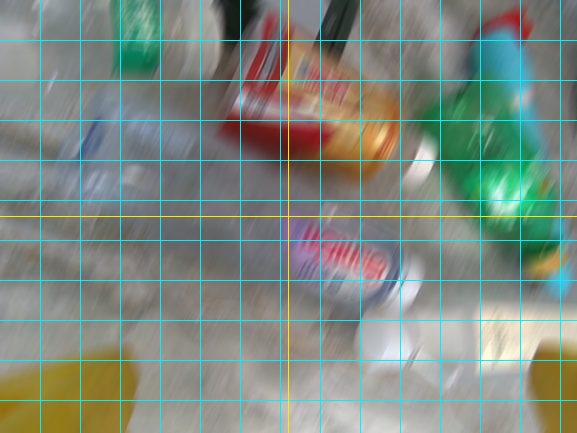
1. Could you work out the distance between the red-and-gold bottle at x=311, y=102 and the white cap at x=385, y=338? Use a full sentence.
The distance from the red-and-gold bottle at x=311, y=102 to the white cap at x=385, y=338 is 12.6 cm.
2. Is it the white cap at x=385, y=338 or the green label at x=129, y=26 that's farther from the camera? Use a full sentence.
In terms of distance to the camera, between the white cap at x=385, y=338 and the green label at x=129, y=26 the larger belongs to the white cap.
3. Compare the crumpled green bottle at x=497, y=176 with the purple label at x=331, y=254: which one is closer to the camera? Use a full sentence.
Comparing how far the crumpled green bottle at x=497, y=176 and the purple label at x=331, y=254 are from the camera, the nearer is the purple label.
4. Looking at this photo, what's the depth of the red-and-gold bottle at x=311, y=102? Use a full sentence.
As far as I can tell, the red-and-gold bottle at x=311, y=102 is 19.1 cm from the camera.
